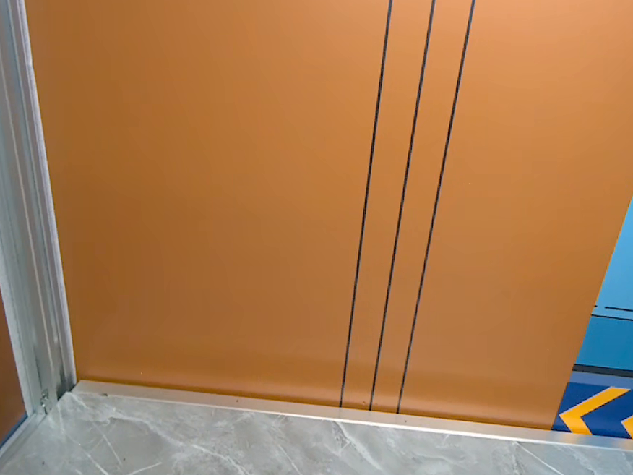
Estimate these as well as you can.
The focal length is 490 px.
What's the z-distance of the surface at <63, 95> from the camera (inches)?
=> 19.7 inches
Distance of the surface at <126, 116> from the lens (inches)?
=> 19.7 inches
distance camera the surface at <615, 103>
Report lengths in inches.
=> 17.4 inches
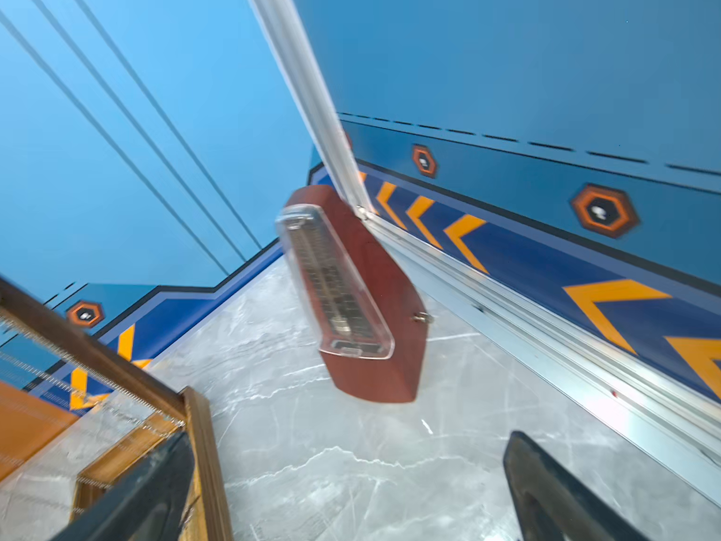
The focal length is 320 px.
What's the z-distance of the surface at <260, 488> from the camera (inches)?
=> 12.2 inches
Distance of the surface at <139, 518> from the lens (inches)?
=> 2.8 inches
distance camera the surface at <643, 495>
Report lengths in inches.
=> 8.6 inches
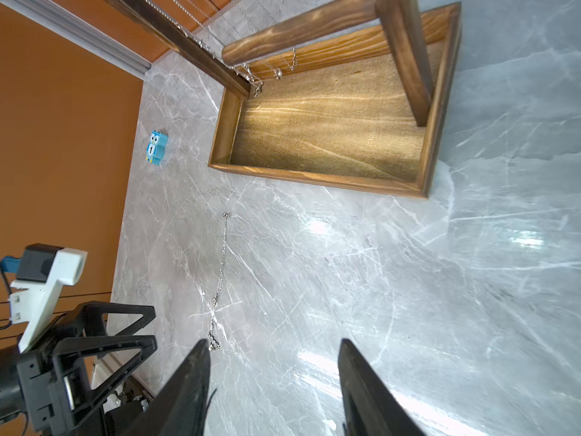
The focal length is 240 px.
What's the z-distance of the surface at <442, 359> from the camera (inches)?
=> 8.6 inches
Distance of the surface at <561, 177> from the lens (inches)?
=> 7.5 inches
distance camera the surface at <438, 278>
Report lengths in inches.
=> 8.9 inches
